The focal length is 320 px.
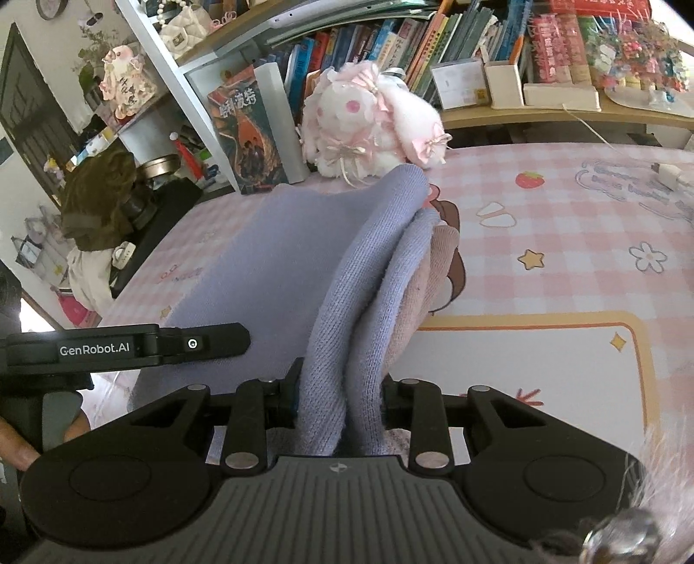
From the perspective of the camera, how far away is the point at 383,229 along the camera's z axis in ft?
0.389

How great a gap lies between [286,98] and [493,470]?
60.0 cm

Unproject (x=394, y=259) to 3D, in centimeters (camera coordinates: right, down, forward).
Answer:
(2.1, -1.1, 11.6)

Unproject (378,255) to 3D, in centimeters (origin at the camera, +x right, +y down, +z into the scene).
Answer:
(1.6, -1.2, 11.6)

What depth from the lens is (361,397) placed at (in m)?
0.097

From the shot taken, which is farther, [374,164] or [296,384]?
[374,164]

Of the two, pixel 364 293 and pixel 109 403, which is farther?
pixel 109 403

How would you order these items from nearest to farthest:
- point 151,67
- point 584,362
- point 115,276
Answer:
point 584,362, point 151,67, point 115,276

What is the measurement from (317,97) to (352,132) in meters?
0.080

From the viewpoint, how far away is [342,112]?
1.290 feet

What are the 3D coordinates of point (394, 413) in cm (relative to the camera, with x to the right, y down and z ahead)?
(1.7, 3.7, 9.0)

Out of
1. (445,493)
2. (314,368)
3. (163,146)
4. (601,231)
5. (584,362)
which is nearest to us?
(445,493)

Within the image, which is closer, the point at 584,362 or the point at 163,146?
the point at 584,362

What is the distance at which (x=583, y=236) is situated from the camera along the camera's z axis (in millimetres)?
239

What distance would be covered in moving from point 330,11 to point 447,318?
448mm

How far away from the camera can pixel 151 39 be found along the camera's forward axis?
412mm

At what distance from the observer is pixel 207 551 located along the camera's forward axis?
33mm

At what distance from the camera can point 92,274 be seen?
2.152ft

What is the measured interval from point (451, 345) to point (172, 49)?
0.692 meters

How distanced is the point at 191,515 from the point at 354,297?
0.083m

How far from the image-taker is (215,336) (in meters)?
0.161

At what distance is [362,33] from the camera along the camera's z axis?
0.410m

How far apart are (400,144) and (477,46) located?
0.751 ft
